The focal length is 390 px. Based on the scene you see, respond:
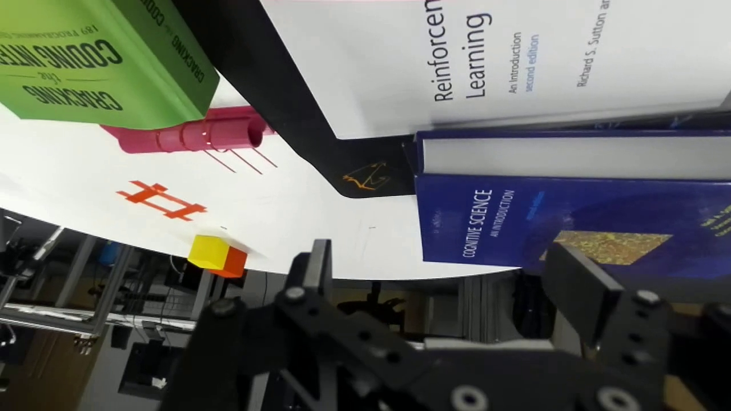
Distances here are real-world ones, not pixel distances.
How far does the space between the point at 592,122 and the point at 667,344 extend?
0.197 m

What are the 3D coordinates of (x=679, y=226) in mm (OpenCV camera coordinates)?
(216, 14, 265)

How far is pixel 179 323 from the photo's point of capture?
111.96 inches

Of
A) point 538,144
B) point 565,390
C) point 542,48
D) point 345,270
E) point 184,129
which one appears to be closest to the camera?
point 565,390

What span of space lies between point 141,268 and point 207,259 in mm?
3369

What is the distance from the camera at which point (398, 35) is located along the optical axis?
0.209 meters

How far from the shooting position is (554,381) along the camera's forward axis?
7.7 centimetres

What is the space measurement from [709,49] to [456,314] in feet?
11.432

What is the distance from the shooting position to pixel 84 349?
399.2 cm

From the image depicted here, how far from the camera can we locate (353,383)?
0.089m

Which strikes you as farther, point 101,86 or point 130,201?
point 130,201

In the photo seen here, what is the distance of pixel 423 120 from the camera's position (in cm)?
26.8

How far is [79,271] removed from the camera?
3557 mm

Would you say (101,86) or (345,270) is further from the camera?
(345,270)

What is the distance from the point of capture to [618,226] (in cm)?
27.6

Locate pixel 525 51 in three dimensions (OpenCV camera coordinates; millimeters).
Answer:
(88, -82, 208)

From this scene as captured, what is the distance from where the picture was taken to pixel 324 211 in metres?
0.549

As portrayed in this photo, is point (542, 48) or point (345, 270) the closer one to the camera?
point (542, 48)

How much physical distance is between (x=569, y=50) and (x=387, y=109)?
110 mm

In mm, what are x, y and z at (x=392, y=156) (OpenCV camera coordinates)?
(33, -49, 389)

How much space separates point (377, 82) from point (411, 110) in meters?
0.032

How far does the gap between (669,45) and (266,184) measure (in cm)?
41.1

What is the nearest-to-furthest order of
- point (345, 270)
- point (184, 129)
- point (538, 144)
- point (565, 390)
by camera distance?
point (565, 390) → point (538, 144) → point (184, 129) → point (345, 270)
